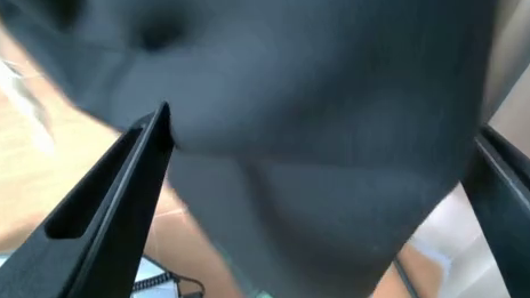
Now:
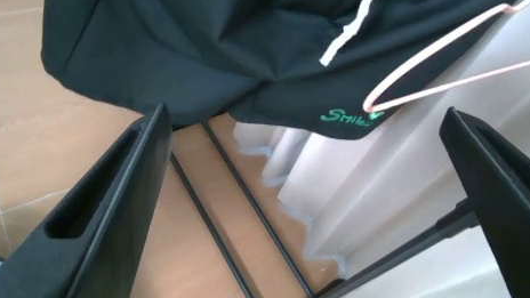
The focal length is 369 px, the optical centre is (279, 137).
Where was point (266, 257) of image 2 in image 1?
[393, 297]
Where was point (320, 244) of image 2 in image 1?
[458, 293]
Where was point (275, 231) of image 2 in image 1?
[404, 269]
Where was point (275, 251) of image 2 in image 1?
[403, 293]
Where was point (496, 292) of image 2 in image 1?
out of view
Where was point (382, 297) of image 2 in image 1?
out of view
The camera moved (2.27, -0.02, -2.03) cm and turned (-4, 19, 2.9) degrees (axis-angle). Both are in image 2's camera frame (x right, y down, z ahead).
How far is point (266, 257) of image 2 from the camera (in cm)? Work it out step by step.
Match in image 1: (393, 297)
Lens distortion: small
With the camera's turn undone = (393, 297) rotated by (4, -19, -2.9) degrees = (273, 258)
Shift in x = 273 - 266 = 7 px, too small to triangulate
Estimated depth ~ 117.1 cm
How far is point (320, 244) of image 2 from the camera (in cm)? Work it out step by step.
Match in image 1: (458, 293)
Lens distortion: small
With the camera's turn undone = (458, 293) rotated by (4, -19, -2.9) degrees = (327, 245)
Shift in x = 327 - 320 = 7 px, too small to triangulate
Estimated depth ~ 113.7 cm
